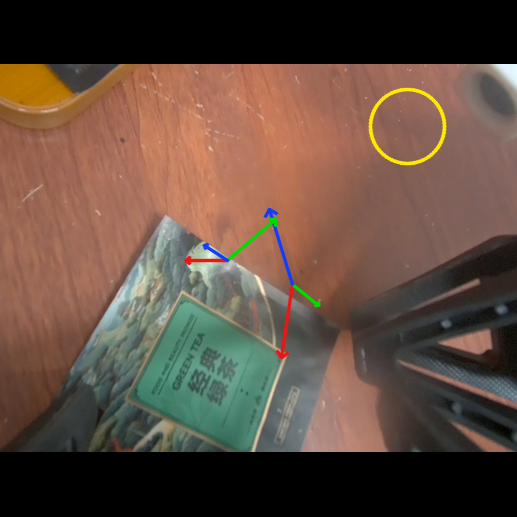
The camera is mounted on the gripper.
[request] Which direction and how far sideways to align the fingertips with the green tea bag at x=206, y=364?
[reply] About 0.013 m to the left.
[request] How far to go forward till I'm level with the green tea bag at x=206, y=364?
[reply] Still 0.021 m.
